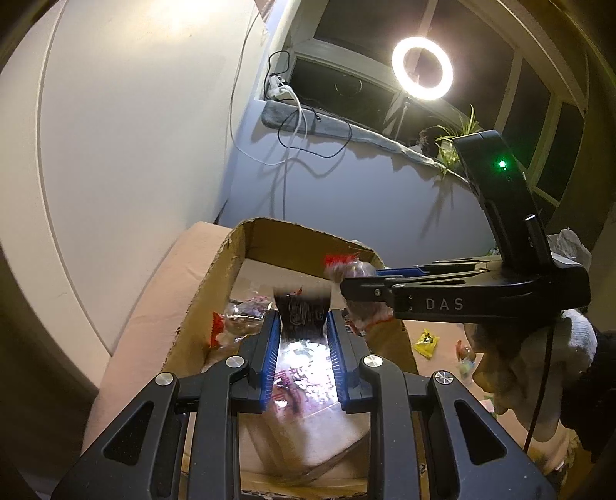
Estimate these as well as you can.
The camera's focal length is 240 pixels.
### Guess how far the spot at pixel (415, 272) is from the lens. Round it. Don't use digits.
eighteen centimetres

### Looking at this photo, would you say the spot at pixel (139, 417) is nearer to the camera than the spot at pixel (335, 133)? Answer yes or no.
yes

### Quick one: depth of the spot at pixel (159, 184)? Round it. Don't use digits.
twenty-three centimetres

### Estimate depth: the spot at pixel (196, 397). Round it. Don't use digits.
six centimetres

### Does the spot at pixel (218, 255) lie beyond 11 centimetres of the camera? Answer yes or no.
yes

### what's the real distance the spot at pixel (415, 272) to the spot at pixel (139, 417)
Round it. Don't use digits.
twenty centimetres

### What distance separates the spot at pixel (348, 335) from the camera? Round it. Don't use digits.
ten centimetres

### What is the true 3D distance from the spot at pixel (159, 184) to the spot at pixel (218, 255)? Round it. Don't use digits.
twelve centimetres

